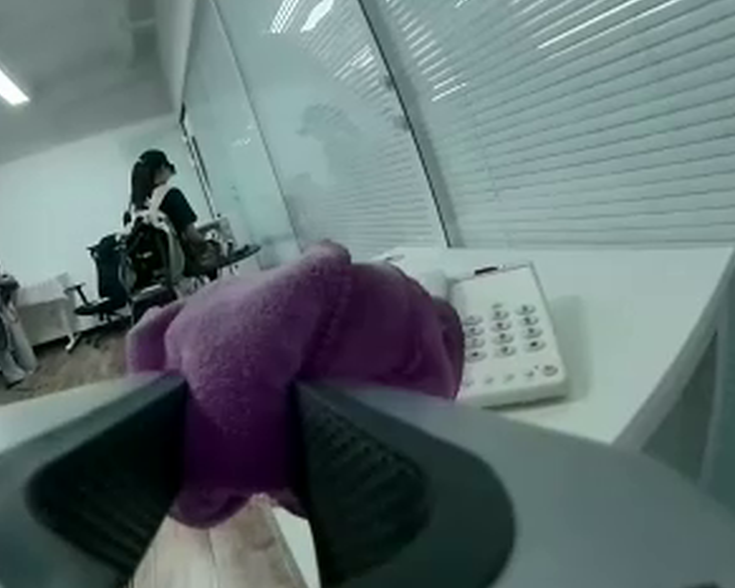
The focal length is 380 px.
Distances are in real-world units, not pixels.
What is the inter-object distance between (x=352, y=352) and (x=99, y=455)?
2.90 inches

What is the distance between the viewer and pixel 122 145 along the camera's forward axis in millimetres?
3769

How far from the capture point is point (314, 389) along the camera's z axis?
0.107 metres

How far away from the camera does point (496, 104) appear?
72.1 cm

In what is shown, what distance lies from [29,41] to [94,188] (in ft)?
6.420

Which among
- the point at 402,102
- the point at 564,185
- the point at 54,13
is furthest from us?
the point at 54,13

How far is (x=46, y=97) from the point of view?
123.40 inches

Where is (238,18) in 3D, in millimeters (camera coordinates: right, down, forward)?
(-544, -1300, 1428)

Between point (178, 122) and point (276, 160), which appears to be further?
point (178, 122)

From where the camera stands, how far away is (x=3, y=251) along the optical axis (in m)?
3.251

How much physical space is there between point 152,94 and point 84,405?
5224mm

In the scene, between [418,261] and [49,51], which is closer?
[418,261]

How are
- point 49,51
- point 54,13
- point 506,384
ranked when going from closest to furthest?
point 506,384, point 54,13, point 49,51

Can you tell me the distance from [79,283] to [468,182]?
4.636 metres

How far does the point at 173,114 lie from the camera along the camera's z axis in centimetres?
402.9

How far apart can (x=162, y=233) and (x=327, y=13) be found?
52.01 inches

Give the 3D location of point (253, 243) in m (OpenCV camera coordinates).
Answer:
(-0.866, -0.371, 2.881)

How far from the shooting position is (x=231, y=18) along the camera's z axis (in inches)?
58.98

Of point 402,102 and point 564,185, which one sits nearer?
point 564,185

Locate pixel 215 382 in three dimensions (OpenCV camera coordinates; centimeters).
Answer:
(-4.0, 2.6, 10.2)

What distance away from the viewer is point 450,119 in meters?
0.831

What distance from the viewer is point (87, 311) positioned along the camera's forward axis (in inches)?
134.78

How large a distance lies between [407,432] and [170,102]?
5213mm
